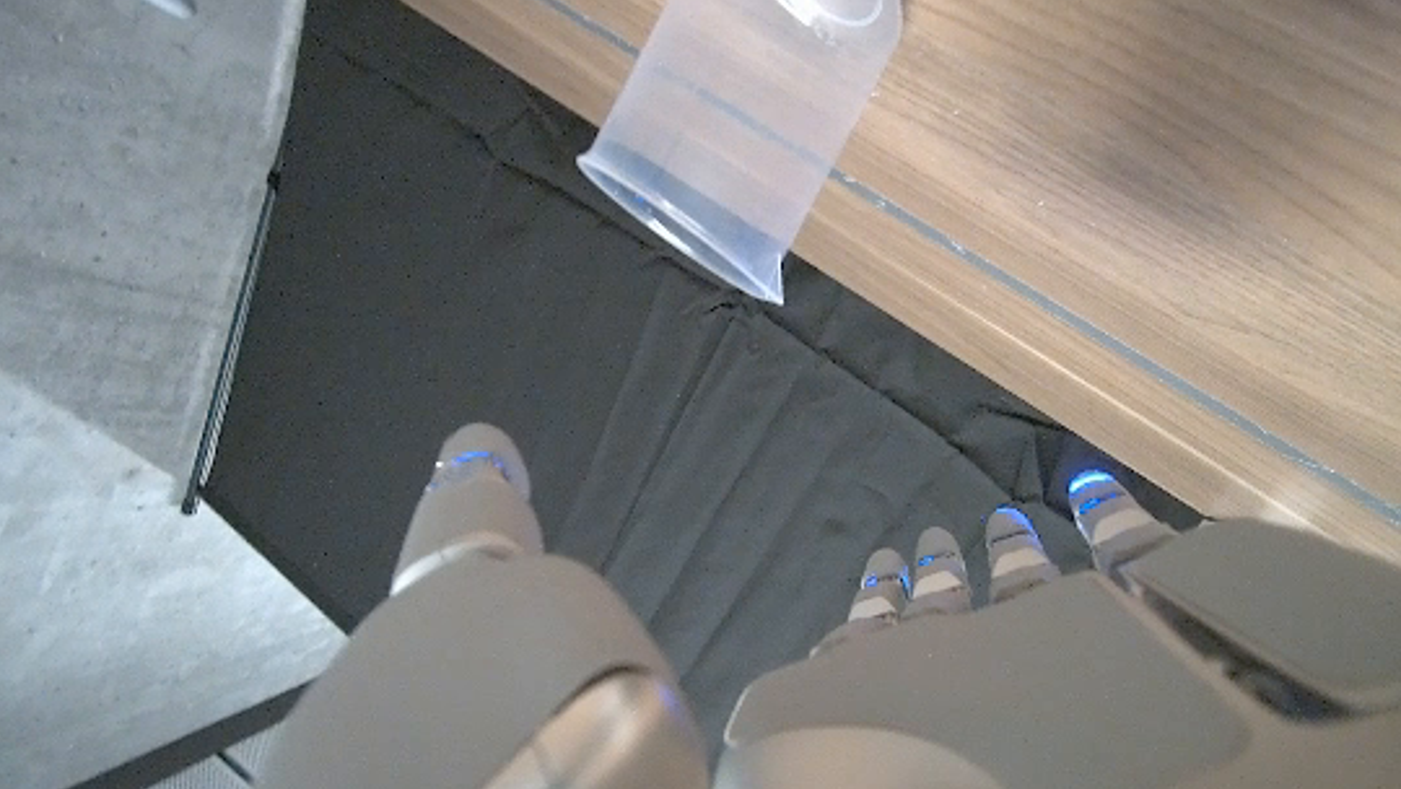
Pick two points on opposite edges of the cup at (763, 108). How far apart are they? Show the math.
True size ≈ 6.4 cm
Opposite edges: (640, 53), (844, 145)
Apparent size = sqrt((844 - 640)^2 + (145 - 53)^2) = 224 px
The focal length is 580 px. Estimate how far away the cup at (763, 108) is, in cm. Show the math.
Distance from the camera = focal length * true size / apparent size = 580 * 6.4 / 224 = 16.6 cm
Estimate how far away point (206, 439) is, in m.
0.809
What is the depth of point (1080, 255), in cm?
24.4
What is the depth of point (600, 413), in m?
0.685
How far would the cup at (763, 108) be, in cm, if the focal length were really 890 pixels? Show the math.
Distance from the camera = focal length * true size / apparent size = 890 * 6.4 / 224 = 25.4 cm
